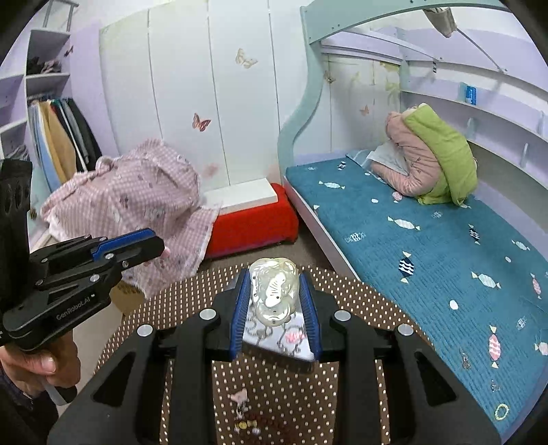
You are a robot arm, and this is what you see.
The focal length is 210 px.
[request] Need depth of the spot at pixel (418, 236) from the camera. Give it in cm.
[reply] 79.5
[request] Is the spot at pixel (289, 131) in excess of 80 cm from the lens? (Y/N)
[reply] Y
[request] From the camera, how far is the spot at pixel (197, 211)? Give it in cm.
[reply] 122.6
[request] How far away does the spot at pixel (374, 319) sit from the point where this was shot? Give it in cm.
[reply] 27.8
